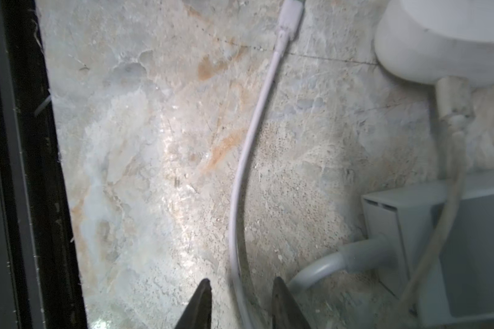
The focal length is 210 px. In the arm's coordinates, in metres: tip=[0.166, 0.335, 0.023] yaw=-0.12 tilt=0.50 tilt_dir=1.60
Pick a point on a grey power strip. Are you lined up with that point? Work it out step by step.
Grey power strip: pixel (473, 289)
Spot straight below the gripper: (240, 272)
Offset right in the picture ≈ 0.086 m
Offset up in the picture ≈ 0.010 m (measured in the arm's xy plane; from this camera angle, the point appears below the landing spot)
Picture right, in the arm's axes = (cos(yaw), sin(yaw)) = (cos(-0.12), sin(-0.12)) = (0.993, -0.120)
Picture up, in the arm's axes = (-sin(yaw), cos(yaw)) = (0.120, 0.993)
Move = offset right × picture right + offset up × picture up = 0.086 × (0.993, -0.120) + 0.010 × (0.120, 0.993) = (0.087, 0.000) m
Goal = tip + move = (0.166, 0.335) + (0.087, 0.000) = (0.253, 0.335) m
Length of the move = √(0.087² + 0.000²) = 0.087 m
Lined up (within 0.02 m)? 0.087 ≥ 0.02, so no
